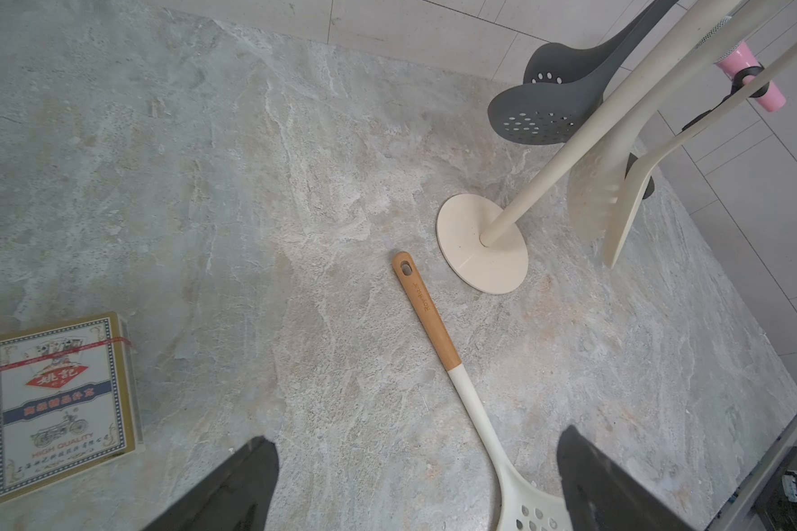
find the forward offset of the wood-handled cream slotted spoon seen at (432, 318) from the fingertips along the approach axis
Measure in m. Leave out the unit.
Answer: 0.188
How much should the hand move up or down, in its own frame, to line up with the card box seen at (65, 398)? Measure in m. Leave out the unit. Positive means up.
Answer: -0.055
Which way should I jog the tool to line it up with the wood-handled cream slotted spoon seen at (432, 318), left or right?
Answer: right
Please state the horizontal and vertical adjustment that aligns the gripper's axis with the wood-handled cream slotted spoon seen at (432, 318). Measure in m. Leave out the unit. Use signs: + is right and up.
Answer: [0.012, -0.086]
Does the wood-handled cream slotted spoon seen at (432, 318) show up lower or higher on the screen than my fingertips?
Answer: Higher.
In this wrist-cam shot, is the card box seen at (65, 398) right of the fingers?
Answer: Nope.
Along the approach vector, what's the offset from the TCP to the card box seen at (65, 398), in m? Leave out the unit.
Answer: 0.068
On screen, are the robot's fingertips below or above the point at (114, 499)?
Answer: Above.
